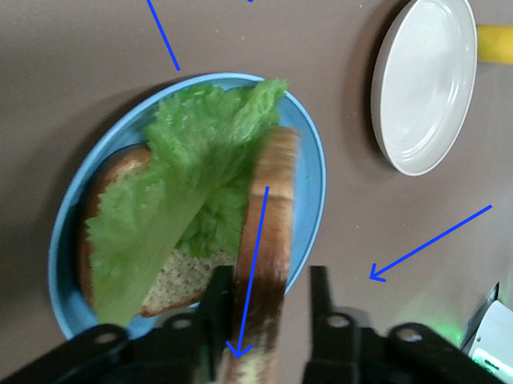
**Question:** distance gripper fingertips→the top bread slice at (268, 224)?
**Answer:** 2.8 cm

